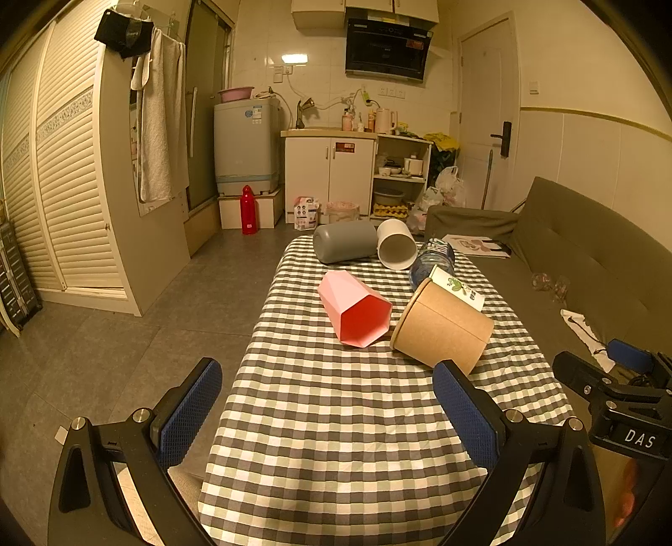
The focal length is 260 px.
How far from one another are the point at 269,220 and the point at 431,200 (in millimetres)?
1339

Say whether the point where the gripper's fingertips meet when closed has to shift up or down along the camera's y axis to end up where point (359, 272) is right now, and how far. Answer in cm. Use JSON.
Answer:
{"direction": "up", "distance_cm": 6.0}

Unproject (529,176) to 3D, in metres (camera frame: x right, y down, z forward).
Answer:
(1.177, -0.642, 1.044)

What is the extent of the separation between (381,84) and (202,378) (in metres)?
2.579

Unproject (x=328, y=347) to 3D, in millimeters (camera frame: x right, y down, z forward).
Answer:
(2, 68, 284)

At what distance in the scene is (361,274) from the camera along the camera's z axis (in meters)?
0.434

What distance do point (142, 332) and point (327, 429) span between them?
112.1cm

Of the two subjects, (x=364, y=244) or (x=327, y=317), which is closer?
(x=327, y=317)

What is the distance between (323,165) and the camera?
186.2 centimetres

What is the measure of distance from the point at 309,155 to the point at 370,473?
203.5 cm

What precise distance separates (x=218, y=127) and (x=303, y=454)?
2.106m

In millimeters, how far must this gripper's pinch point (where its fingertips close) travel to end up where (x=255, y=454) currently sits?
123

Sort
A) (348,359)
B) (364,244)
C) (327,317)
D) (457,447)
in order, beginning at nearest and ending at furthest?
(457,447), (348,359), (327,317), (364,244)

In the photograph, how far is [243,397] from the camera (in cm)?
22.0

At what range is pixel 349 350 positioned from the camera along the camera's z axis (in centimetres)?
28.1

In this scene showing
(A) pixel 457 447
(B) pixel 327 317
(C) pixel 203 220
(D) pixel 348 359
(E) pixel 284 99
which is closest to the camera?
(A) pixel 457 447

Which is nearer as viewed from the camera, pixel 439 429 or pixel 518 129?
pixel 439 429

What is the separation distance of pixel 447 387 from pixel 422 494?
0.428ft

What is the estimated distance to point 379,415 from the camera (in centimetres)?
21.0

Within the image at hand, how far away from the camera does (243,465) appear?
0.162 m

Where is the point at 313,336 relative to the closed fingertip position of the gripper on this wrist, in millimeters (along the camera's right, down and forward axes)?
(-14, 23, 168)

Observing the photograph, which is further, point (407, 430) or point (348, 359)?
point (348, 359)

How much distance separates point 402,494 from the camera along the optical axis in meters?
0.142

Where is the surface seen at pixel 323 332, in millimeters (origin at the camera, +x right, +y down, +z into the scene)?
(-3, 54, 305)

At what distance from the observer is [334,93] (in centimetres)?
184.3

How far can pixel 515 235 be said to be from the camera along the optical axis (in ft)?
3.506

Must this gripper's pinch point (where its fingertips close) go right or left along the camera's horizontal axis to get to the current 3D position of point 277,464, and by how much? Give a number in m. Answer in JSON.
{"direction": "left", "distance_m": 0.038}
